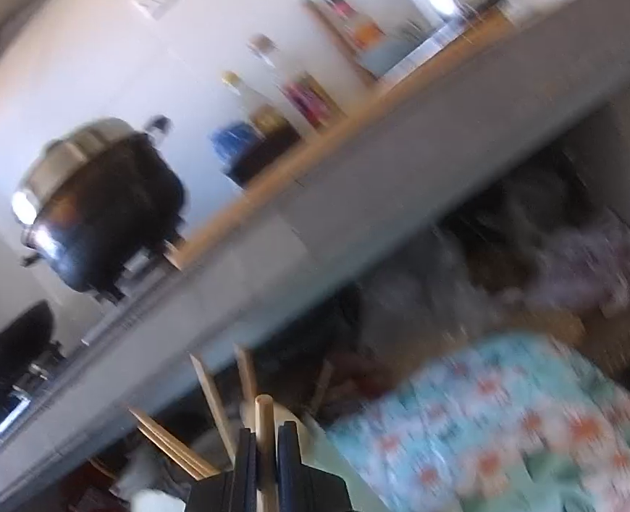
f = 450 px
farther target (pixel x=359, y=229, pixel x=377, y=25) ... pixel x=377, y=25
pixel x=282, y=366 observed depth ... 859mm
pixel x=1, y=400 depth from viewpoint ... 718mm
